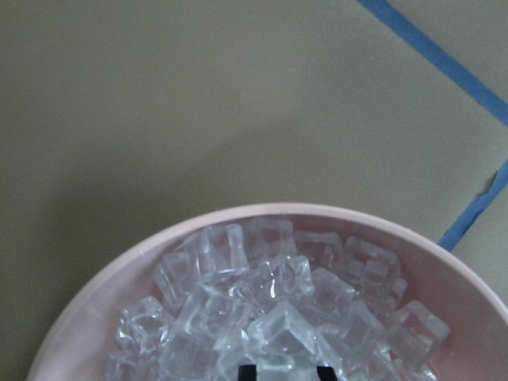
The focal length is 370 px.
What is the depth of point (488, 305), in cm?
13.3
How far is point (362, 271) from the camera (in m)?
0.178
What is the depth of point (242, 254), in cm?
17.0
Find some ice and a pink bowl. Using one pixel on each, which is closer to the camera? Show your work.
Ice: at (417, 332), depth ~ 18.2 cm
Pink bowl: at (76, 345), depth ~ 15.3 cm
Compare the depths: 15.3 < 18.2
Closer: pink bowl
